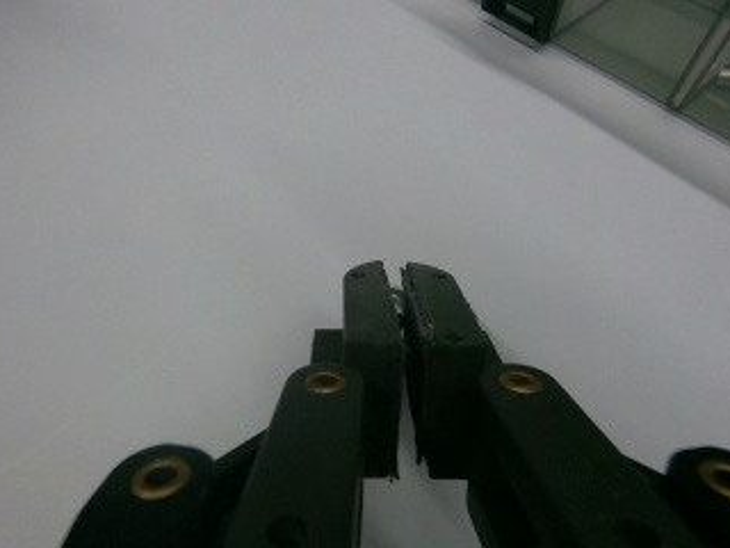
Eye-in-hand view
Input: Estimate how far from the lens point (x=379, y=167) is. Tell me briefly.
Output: 14.9 centimeters, roughly.
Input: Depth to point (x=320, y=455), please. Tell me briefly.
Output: Depth: 5.6 centimeters.
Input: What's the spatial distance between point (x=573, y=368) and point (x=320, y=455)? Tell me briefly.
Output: Around 8.0 centimeters.
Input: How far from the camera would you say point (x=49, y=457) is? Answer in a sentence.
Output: The depth is 11.0 centimeters.
